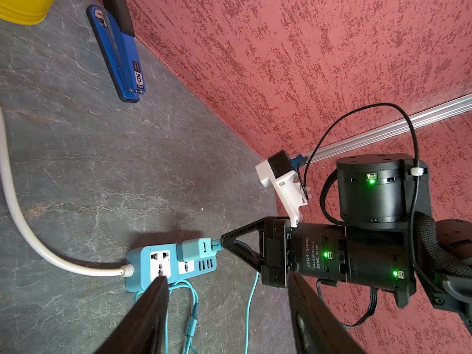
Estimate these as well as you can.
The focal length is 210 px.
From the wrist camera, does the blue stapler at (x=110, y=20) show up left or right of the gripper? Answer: Left
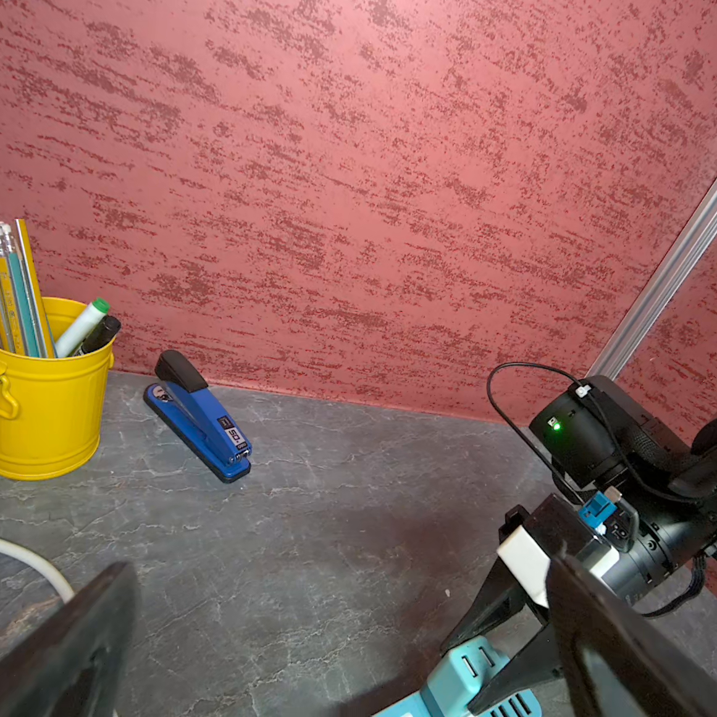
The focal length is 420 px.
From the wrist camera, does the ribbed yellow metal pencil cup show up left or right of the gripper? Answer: Left
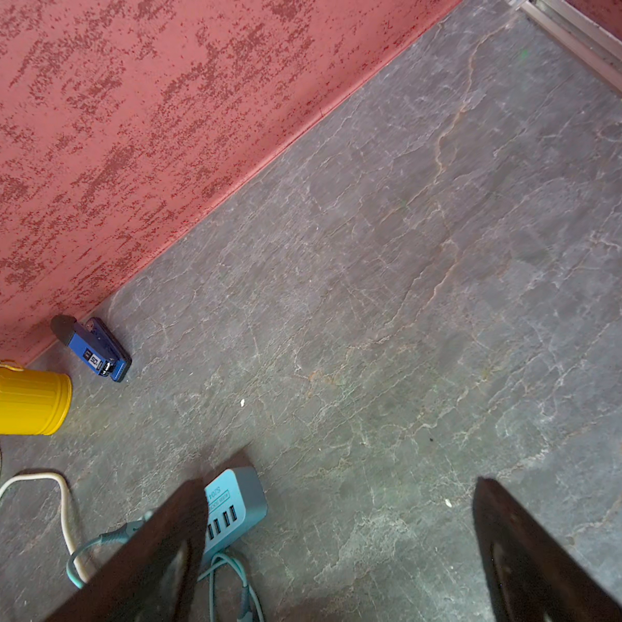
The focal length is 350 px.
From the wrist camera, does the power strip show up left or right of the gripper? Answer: Left
